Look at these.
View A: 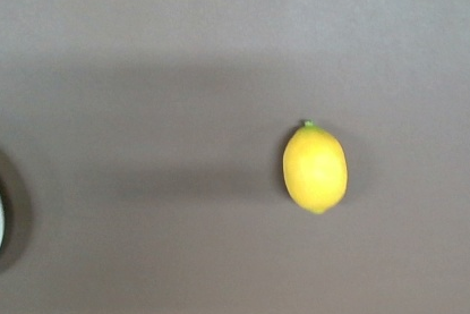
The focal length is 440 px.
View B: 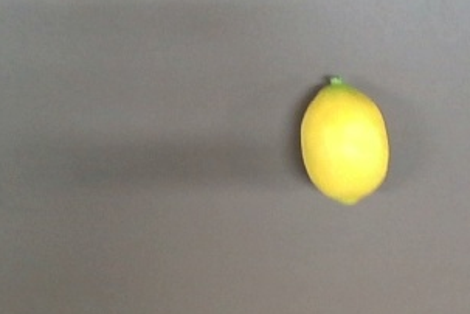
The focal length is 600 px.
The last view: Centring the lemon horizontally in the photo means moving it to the left.
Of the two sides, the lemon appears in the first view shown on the right.
